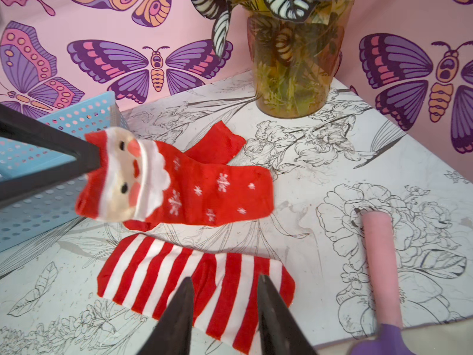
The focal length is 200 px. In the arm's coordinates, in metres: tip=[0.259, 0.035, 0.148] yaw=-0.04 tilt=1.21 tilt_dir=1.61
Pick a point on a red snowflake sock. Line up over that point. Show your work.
Red snowflake sock: at (207, 190)
Where the gripper would land: (254, 326)
Error right in the picture ≈ -0.049 m
Error up in the picture ≈ 0.142 m
Picture right, in the arm's axes = (cos(yaw), sin(yaw)) = (cos(-0.04), sin(-0.04)) = (0.999, -0.040)
Picture up, in the arm's axes = (-sin(yaw), cos(yaw)) = (0.040, 0.999)
Move = error right * picture right + error up * picture up = -0.049 * (0.999, -0.040) + 0.142 * (0.040, 0.999) = (-0.043, 0.144) m
New position = tip + move = (0.259, 0.035) + (-0.043, 0.144) = (0.216, 0.179) m
Distance to move = sqrt((-0.043)^2 + 0.144^2) = 0.150 m
Lined up already (within 0.02 m)? 0.150 >= 0.02, so no
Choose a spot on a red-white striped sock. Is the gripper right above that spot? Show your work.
Red-white striped sock: at (161, 270)
Where the gripper would land: (254, 326)
Error right in the picture ≈ -0.109 m
Error up in the picture ≈ 0.056 m
Picture right, in the arm's axes = (cos(yaw), sin(yaw)) = (cos(-0.04), sin(-0.04)) = (0.999, -0.040)
Picture up, in the arm's axes = (-sin(yaw), cos(yaw)) = (0.040, 0.999)
Move = error right * picture right + error up * picture up = -0.109 * (0.999, -0.040) + 0.056 * (0.040, 0.999) = (-0.107, 0.060) m
New position = tip + move = (0.259, 0.035) + (-0.107, 0.060) = (0.152, 0.095) m
Distance to move = sqrt((-0.107)^2 + 0.060^2) = 0.123 m
Lined up (within 0.02 m)? 0.123 >= 0.02, so no
